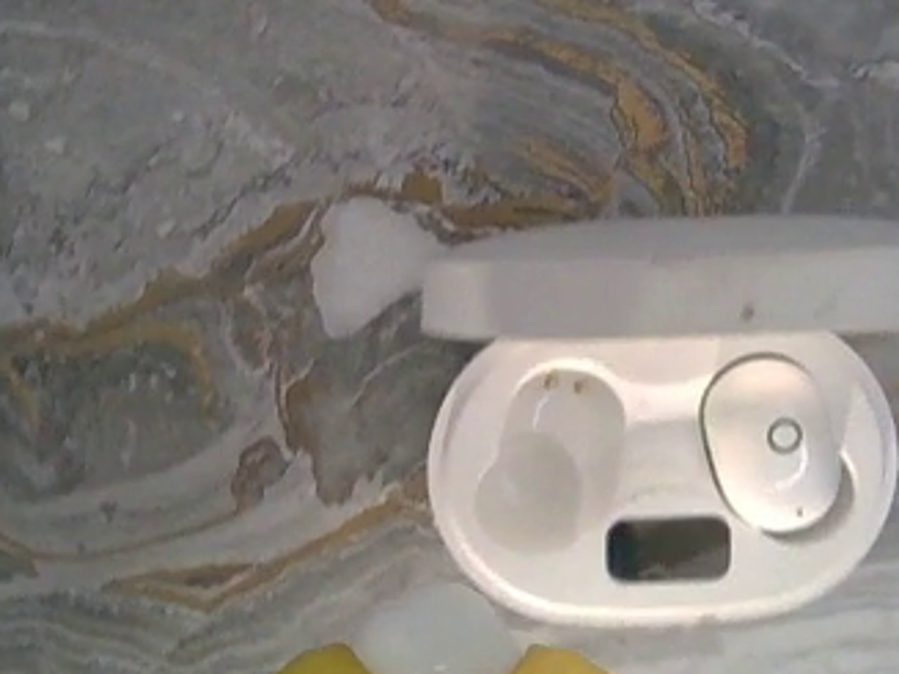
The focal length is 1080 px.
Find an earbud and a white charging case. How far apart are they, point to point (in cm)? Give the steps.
Earbud: at (765, 416), depth: about 13.5 cm
White charging case: at (581, 510), depth: about 13.5 cm
Gap in the image plane: about 2.6 cm
Depth gap = 13.5 - 13.5 = 0.0 cm
Straight-line distance = sqrt(gap in the image plane^2 + depth gap^2) = sqrt(2.6^2 + 0.0^2) = 2.6 cm
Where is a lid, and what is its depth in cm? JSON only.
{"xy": [622, 276], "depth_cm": 9.9}
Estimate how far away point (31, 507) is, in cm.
15.4
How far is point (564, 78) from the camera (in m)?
0.149
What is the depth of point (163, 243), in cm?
15.1
